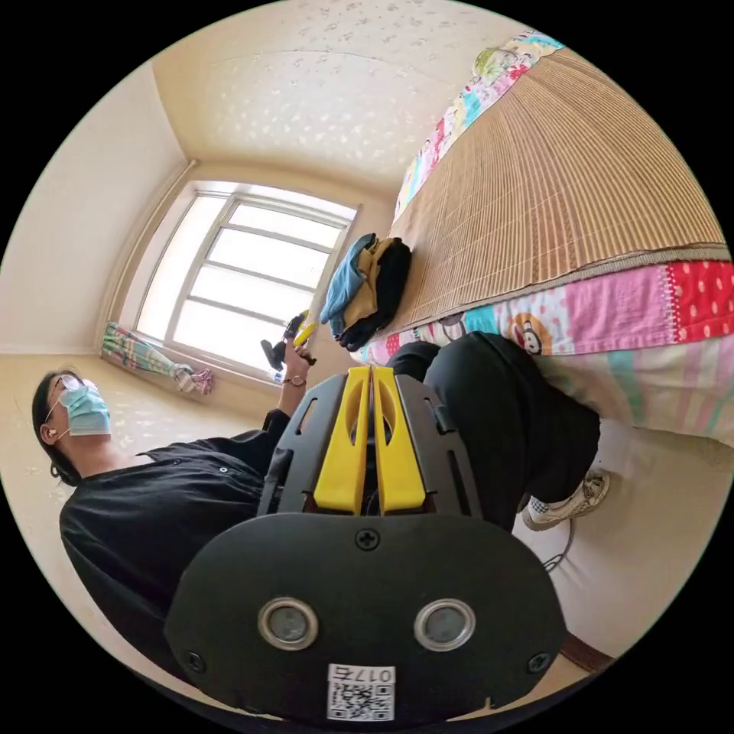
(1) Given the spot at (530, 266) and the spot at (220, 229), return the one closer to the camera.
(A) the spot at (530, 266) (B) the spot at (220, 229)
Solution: (A)
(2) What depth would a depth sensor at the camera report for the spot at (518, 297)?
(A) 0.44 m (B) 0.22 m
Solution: (B)
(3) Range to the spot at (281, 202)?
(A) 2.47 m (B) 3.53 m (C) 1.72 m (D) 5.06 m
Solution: (C)
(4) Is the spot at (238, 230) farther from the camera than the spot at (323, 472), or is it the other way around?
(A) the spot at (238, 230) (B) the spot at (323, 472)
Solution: (A)
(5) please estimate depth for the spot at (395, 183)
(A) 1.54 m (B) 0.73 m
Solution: (A)
